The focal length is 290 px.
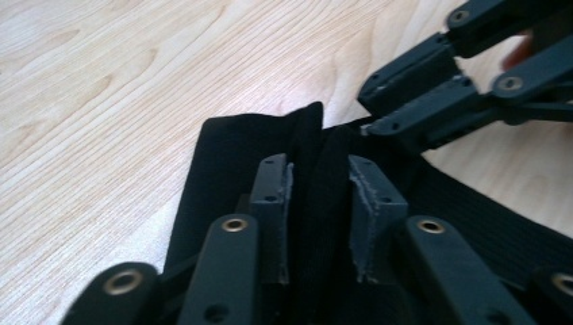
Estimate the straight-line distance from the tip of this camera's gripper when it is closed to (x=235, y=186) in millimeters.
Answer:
34

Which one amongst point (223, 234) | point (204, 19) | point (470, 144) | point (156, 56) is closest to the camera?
point (223, 234)

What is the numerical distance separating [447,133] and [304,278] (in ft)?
0.21

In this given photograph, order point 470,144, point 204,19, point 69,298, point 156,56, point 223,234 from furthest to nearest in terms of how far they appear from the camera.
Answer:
point 204,19 > point 156,56 > point 470,144 > point 69,298 > point 223,234

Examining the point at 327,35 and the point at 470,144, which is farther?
the point at 327,35

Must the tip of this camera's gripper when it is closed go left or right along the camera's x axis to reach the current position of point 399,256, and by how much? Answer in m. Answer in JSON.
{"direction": "right", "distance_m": 0.017}

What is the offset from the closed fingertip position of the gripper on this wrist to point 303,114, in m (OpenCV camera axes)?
(-0.001, -0.032, 0.036)

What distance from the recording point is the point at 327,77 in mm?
181

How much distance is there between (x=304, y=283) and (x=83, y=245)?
0.330 ft

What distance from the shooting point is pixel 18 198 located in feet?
0.45

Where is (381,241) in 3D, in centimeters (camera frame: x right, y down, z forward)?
(2.4, 2.0, 7.5)

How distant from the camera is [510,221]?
0.376 ft

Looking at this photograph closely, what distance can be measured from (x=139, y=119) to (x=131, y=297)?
133 mm

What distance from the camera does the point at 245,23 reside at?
0.21 m

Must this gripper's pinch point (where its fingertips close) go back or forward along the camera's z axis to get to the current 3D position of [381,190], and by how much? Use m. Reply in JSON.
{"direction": "back", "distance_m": 0.033}

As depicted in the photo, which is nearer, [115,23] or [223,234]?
[223,234]

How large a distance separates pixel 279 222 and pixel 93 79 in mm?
169

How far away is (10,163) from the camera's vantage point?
14.7 centimetres

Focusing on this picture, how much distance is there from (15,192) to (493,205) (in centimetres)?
21.6

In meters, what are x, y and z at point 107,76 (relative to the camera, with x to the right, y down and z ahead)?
(-0.111, -0.053, 0.180)

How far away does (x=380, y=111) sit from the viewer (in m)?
0.12

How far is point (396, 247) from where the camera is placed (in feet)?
0.23

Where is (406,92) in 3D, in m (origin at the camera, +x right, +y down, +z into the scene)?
(0.045, -0.026, 0.110)

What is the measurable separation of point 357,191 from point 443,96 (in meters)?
0.04

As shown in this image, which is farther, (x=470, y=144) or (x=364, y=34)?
(x=364, y=34)

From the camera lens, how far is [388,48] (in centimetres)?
19.7

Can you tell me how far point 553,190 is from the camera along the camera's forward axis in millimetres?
142
